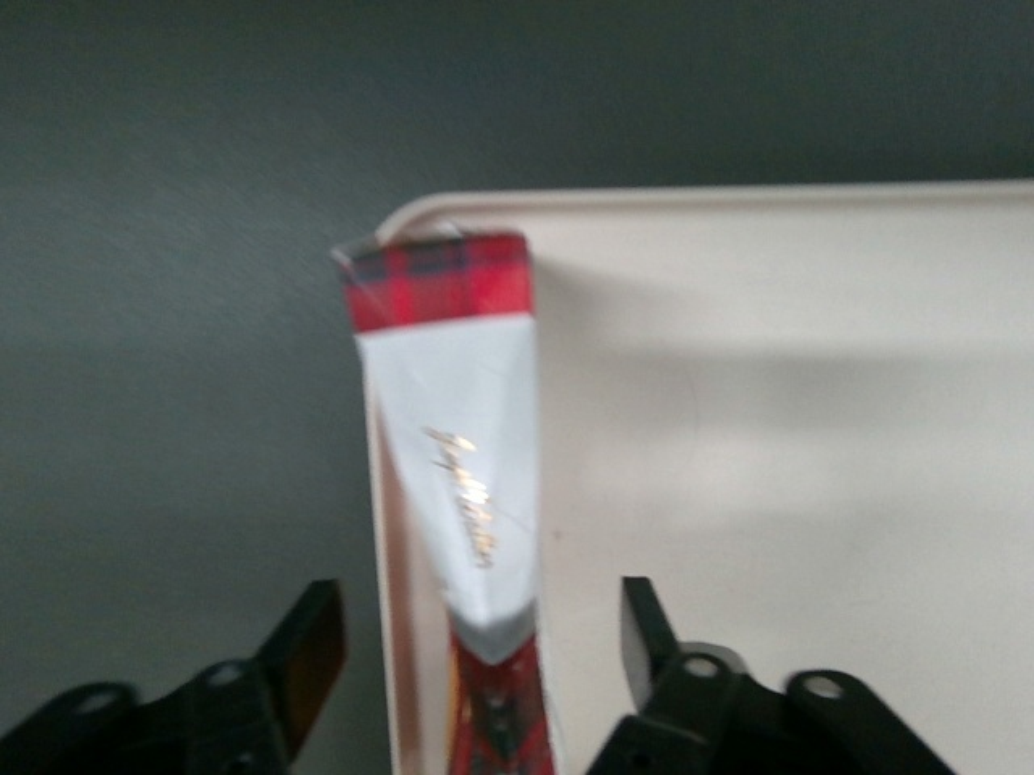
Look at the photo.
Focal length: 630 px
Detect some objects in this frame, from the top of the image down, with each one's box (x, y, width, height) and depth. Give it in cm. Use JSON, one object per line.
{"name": "white plastic tray", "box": [370, 182, 664, 593], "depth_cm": 24.2}
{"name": "red plaid packet", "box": [343, 232, 190, 101], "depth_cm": 15.5}
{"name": "red plaid packet", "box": [449, 636, 105, 139], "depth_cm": 16.0}

